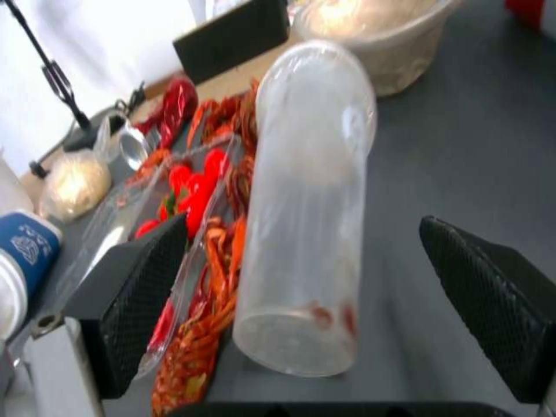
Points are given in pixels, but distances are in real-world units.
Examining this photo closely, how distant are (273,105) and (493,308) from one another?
138 millimetres

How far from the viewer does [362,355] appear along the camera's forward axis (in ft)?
0.497

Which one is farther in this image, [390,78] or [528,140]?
[390,78]

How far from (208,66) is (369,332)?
1.869 ft

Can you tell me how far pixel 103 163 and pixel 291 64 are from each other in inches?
14.92

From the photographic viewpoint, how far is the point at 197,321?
18.3 cm

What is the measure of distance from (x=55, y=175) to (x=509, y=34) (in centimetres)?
57.7

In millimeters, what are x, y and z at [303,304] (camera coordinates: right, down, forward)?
(10, 31, 117)

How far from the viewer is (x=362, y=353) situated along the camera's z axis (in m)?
0.152

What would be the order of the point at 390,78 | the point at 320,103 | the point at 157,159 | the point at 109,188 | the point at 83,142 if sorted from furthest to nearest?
the point at 83,142, the point at 109,188, the point at 157,159, the point at 390,78, the point at 320,103

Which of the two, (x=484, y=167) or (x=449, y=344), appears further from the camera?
(x=484, y=167)

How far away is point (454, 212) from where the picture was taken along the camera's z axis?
0.175 m

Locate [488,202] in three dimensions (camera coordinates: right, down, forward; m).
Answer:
(0.129, -0.001, 0.170)

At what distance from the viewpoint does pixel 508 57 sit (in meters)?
0.253

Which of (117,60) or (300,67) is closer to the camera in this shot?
(300,67)

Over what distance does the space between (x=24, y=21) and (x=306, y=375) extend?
2.802 ft

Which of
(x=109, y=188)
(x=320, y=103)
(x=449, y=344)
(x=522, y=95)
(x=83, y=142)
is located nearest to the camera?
(x=449, y=344)

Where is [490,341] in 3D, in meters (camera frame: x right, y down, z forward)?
(0.065, 0.031, 0.085)

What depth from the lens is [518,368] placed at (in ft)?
0.246

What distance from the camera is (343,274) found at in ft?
0.418

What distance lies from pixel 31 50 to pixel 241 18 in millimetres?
653

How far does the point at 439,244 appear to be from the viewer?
10.9 cm

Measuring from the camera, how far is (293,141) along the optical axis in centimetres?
15.7
